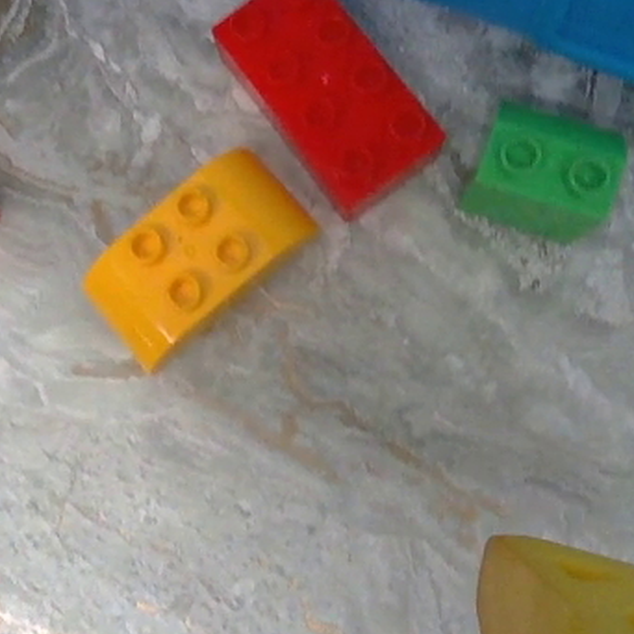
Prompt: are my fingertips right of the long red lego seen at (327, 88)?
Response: No.

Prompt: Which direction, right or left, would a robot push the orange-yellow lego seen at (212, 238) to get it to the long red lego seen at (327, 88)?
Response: Right.

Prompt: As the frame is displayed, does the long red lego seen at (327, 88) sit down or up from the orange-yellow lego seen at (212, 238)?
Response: Up.

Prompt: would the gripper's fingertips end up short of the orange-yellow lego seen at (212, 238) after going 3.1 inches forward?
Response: Yes.

